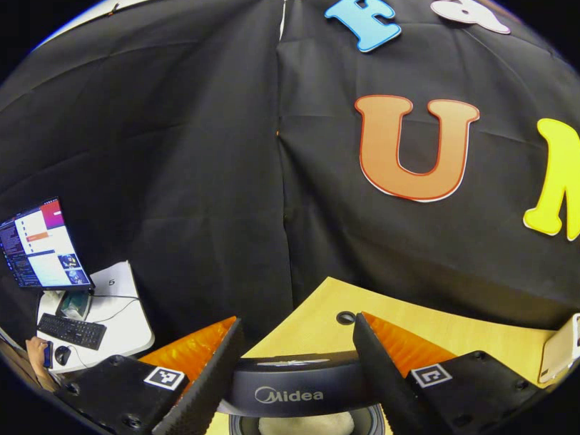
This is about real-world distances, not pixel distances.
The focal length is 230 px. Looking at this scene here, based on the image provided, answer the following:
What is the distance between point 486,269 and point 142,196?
101.3 cm

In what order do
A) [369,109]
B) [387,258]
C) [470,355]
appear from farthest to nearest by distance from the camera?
[387,258], [369,109], [470,355]

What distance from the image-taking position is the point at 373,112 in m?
0.48

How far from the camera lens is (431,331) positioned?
1.377 feet

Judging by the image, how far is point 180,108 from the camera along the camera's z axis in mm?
558

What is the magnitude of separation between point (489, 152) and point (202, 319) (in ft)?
3.92

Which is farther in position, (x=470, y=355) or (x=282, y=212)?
(x=282, y=212)

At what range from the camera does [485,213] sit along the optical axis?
1.118 ft

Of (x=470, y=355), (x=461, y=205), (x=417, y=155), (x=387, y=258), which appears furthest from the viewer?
(x=387, y=258)

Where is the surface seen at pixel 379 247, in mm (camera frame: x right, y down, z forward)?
(236, 87, 555)

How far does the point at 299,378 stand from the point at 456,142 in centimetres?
50.9

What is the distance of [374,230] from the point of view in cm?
55.2

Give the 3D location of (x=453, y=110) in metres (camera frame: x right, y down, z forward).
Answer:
(0.335, -0.263, 0.330)

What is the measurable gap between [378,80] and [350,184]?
0.32 metres

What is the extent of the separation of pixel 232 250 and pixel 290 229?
0.23m

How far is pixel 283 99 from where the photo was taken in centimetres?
63.2

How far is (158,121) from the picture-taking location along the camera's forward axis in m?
0.55

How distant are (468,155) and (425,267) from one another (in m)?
0.32

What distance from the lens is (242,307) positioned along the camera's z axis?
2.930 feet

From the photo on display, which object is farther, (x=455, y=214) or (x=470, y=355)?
(x=455, y=214)

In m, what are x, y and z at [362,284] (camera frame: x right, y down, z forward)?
(0.228, 0.240, 0.656)

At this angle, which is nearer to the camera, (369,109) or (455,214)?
(455,214)

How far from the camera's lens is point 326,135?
0.58 metres
